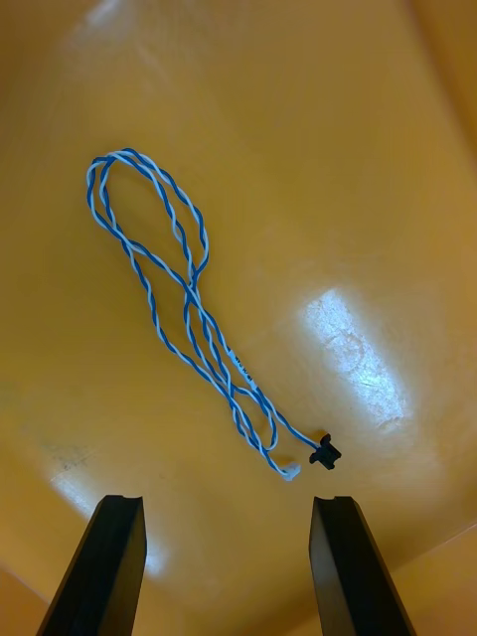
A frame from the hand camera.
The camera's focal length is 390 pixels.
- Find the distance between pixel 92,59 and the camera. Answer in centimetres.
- 12.6 cm
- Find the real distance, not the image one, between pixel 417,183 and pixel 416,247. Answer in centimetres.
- 2.4 cm
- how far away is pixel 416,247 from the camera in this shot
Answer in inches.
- 6.0 in
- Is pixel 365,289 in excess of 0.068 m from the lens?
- yes
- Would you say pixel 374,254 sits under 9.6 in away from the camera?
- yes
